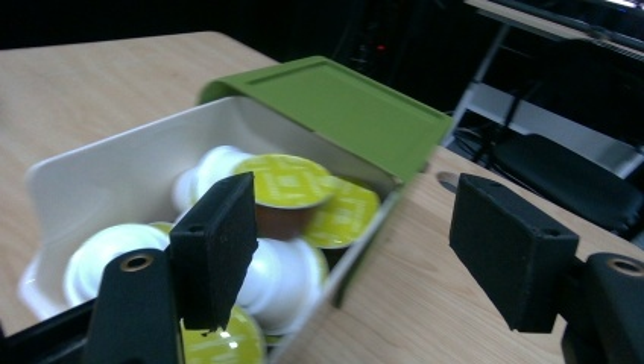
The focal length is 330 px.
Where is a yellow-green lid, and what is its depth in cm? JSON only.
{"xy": [293, 181], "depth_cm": 16.9}
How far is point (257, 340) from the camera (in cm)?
14.2
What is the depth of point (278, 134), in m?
0.226
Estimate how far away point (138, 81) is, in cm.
44.8
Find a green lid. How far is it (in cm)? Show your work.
Location: (383, 126)
Edge pixels: (245, 73), (433, 146)
Size in pixels = √((433 - 245)² + (146 - 73)²) = 202 px
Actual size ≈ 13.9 cm
Distance = focal length · actual size / size in pixels = 330 · 13.9 / 202 = 22.7 cm
